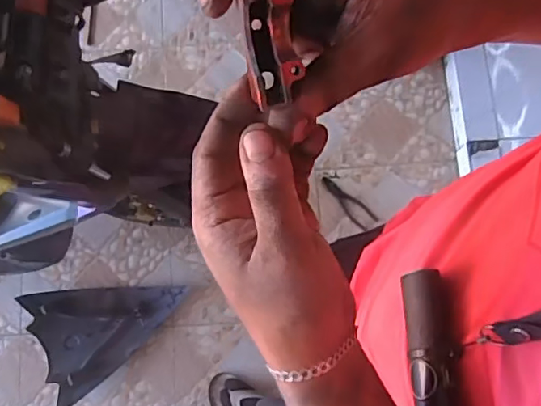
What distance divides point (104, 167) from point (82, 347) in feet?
1.93

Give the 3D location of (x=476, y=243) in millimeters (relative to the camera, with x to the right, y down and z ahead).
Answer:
(120, 26, 334)

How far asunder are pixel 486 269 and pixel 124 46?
4.680ft

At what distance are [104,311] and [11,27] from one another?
2.618 feet

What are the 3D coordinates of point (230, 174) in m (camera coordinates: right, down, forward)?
(-0.022, -0.013, 0.268)

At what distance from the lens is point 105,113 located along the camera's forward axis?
32.31 inches

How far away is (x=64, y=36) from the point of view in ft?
2.19

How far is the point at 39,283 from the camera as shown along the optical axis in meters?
1.30

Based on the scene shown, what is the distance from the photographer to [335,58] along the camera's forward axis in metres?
0.25

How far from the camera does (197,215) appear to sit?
268 mm

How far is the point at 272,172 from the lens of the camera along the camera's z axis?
0.777 feet

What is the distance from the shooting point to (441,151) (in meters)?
1.48

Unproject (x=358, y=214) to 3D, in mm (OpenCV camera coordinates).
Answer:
(217, 37, 1408)

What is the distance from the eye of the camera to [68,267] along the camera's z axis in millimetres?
1329

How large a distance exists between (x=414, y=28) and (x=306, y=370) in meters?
0.17

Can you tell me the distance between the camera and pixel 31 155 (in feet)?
2.17

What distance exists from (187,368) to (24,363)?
1.349 ft
